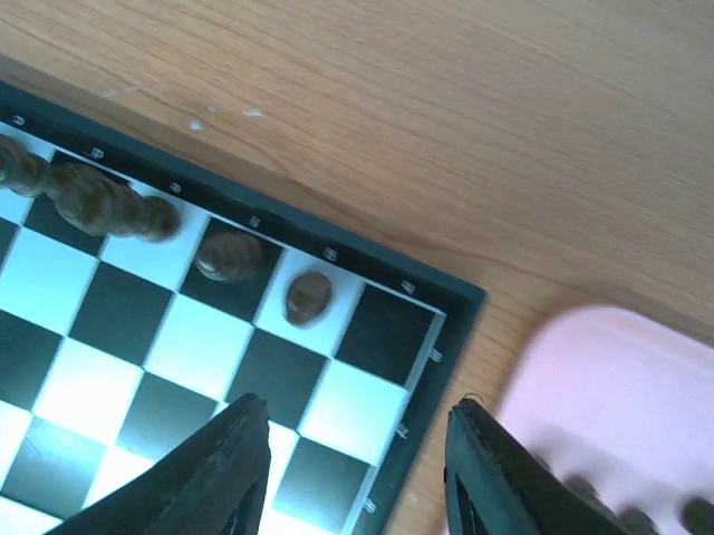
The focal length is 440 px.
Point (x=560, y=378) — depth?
I'd say 18.2 centimetres.
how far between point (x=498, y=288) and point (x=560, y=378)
roughly 4.6 centimetres
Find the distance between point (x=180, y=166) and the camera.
16.3 centimetres, roughly.
